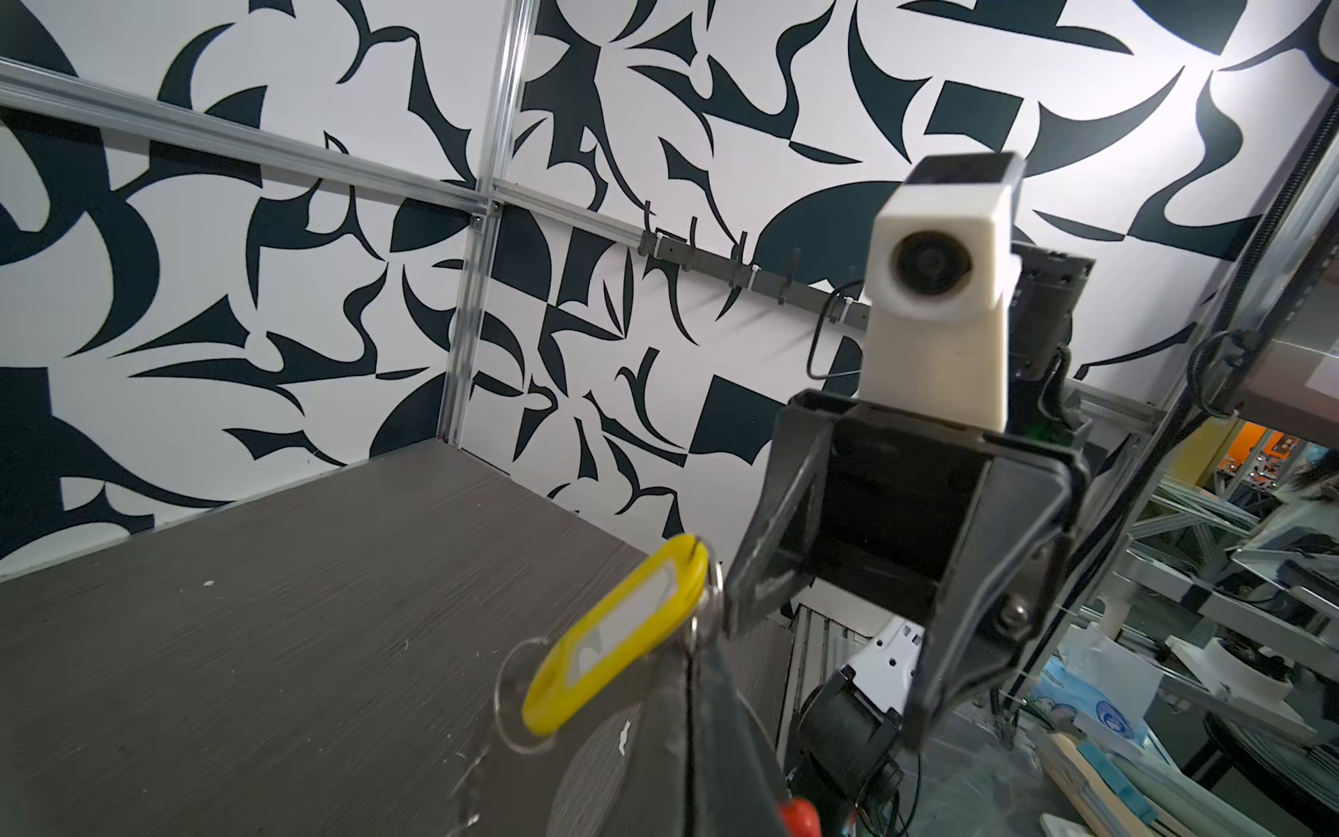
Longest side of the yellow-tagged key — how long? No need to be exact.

5 cm

